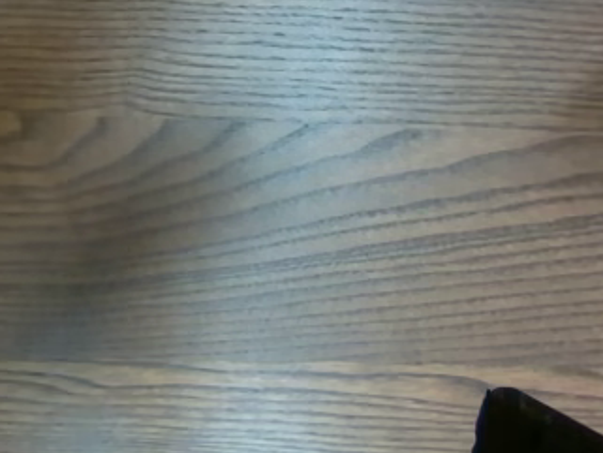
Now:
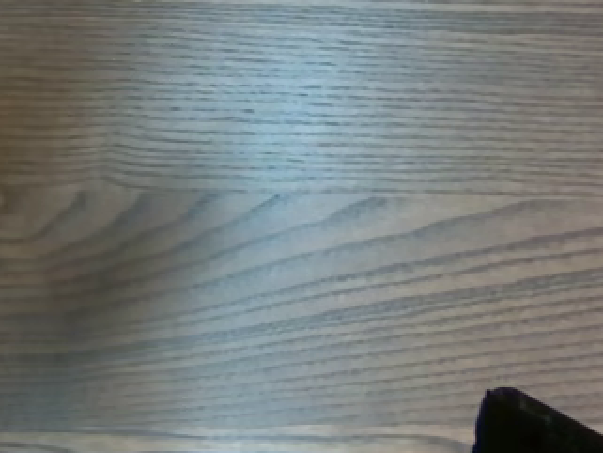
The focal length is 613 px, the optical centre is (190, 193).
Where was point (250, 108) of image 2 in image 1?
[281, 31]
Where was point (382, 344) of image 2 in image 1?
[410, 282]
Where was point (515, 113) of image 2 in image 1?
[564, 42]
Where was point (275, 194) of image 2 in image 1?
[304, 124]
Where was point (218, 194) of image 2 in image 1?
[246, 122]
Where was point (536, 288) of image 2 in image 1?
[574, 228]
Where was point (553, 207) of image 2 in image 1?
[598, 143]
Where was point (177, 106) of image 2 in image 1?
[204, 28]
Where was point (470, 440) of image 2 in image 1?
[496, 381]
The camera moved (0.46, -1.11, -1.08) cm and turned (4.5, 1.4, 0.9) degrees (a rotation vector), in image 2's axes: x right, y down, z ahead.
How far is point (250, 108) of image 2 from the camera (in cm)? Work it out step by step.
Match in image 1: (281, 31)
Lens distortion: small
With the camera's turn undone = (281, 31) rotated by (-4.5, -1.4, -0.9) degrees = (262, 81)
Shift in y = 81 − 108 = -27 px
Pixels from centre = 81 − 193 = -112 px
Depth = (focal length × move down − pixels from centre × move ahead) ÷ shift = (613 × (-1.11) − (-112) × (-1.08)) ÷ (-27) = (-680.43 − 120.96) ÷ (-27) = -801.39 ÷ (-27) = 29.7 cm
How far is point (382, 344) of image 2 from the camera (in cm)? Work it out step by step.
Match in image 1: (410, 282)
Lens distortion: small
With the camera's turn undone = (410, 282) rotated by (-4.5, -1.4, -0.9) degrees = (398, 327)
Shift in y = 327 − 344 = -17 px
Pixels from centre = 327 − 193 = 134 px
Depth = (focal length × move down − pixels from centre × move ahead) ÷ shift = (613 × (-1.11) − 134 × (-1.08)) ÷ (-17) = (-680.43 − (-144.72)) ÷ (-17) = -535.71 ÷ (-17) = 31.5 cm
